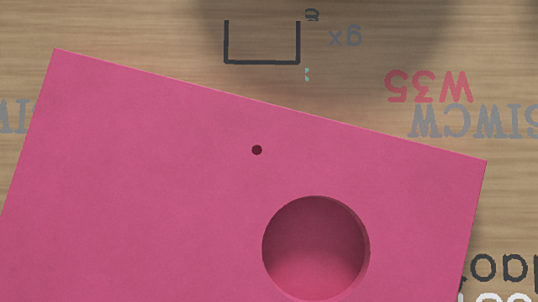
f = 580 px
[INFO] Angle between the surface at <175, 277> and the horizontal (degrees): 0
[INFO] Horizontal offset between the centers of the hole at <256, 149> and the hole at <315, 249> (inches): 2.1
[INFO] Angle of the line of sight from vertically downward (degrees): 7
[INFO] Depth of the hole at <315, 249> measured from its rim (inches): 0.6
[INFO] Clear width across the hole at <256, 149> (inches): 0.2
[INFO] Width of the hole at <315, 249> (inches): 2.0
